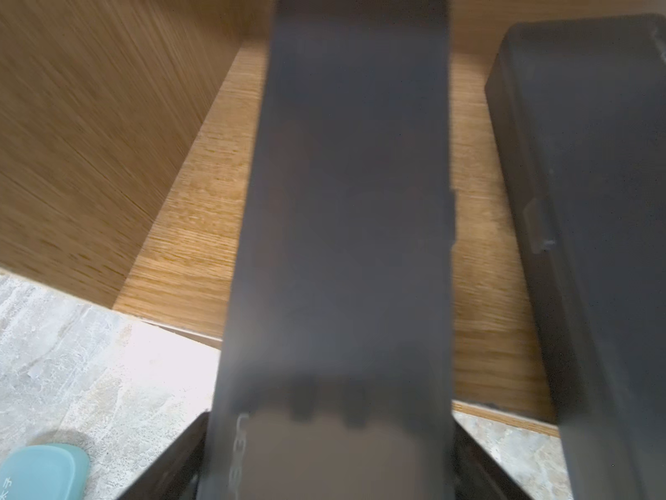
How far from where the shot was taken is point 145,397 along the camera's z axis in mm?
274

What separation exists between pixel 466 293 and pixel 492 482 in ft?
0.226

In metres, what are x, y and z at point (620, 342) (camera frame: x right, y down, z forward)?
(0.082, 0.025, 0.081)

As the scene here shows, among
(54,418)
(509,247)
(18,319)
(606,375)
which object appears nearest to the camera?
(606,375)

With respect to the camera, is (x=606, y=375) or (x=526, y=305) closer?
(x=606, y=375)

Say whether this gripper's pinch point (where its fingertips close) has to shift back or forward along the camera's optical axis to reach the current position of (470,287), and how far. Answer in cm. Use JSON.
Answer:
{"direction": "forward", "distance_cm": 2.9}

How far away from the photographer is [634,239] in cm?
9.3

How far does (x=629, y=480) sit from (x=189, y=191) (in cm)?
18.7

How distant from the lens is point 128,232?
0.415 feet

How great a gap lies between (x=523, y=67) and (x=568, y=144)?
1.62 inches

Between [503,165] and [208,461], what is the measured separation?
15.6cm

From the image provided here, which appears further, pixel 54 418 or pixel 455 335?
pixel 54 418

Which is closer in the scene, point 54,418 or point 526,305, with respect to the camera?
point 526,305

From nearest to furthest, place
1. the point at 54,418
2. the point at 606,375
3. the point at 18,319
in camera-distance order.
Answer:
the point at 606,375, the point at 54,418, the point at 18,319

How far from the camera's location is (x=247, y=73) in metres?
0.178

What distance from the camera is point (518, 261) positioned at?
12.5 centimetres

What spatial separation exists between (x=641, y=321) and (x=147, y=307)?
0.180m

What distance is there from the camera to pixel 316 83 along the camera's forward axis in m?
0.106

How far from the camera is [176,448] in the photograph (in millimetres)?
71

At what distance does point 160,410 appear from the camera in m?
0.268

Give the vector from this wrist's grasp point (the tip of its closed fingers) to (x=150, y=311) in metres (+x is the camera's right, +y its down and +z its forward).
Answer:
(-0.081, -0.028, 0.031)

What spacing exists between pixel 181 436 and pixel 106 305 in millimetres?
78

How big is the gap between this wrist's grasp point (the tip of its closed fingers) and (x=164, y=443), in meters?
0.256

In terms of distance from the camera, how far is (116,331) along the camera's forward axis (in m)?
0.304

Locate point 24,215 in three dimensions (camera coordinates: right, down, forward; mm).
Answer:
(-100, -10, 88)

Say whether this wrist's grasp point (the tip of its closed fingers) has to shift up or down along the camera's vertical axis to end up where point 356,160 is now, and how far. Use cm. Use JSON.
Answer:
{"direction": "up", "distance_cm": 8.3}

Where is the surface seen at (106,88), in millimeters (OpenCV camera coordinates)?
(-88, -58, 108)
